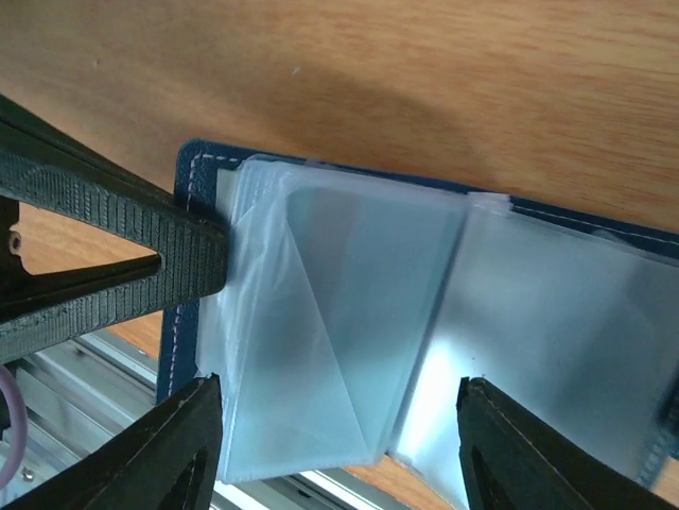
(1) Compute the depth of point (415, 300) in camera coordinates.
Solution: The camera is 12.5 centimeters from point (415, 300).
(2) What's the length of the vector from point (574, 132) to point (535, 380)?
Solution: I'd say 7.1 centimeters.
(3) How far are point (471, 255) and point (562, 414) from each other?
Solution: Approximately 4.9 centimeters.
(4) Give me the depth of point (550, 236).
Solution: Depth: 11.7 centimeters.
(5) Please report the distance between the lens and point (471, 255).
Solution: It's 12.6 centimeters away.
